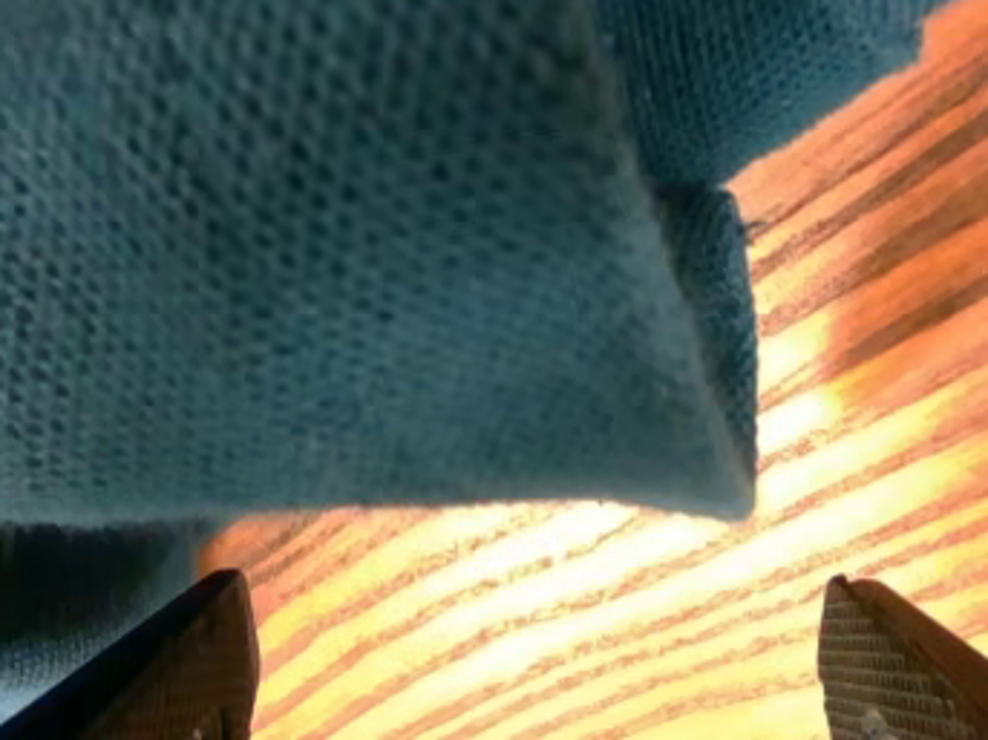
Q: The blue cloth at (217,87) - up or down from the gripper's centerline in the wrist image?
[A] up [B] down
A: A
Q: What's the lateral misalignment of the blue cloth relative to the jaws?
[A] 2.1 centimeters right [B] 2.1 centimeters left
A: B
